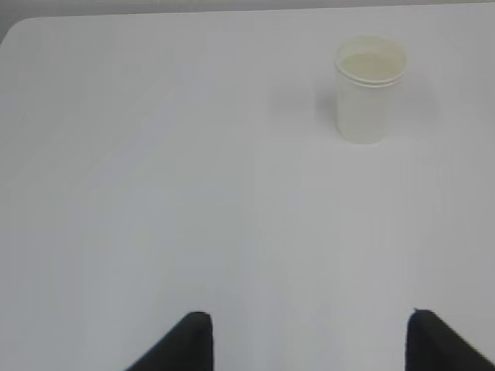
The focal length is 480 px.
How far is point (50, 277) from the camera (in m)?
0.402
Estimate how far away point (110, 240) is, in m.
0.426
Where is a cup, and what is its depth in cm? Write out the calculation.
Pixel: (370, 63)
Endpoints: (347, 139), (377, 36)
Apparent span = sqrt((377 - 347)**2 + (139 - 36)**2) = 107 px
Physical span ~ 10.3 cm
Distance from the camera = focal length * physical span / apparent span = 480 * 10.3 / 107 = 46.2 cm
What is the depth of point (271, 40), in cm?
62.8
